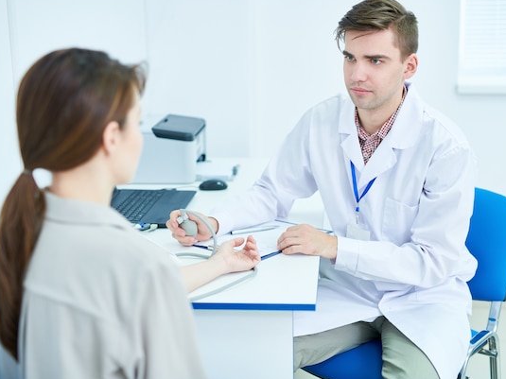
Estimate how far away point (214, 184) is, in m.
2.215
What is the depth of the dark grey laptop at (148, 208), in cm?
199.9
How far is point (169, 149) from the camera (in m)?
2.266
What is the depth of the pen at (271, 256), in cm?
160.4
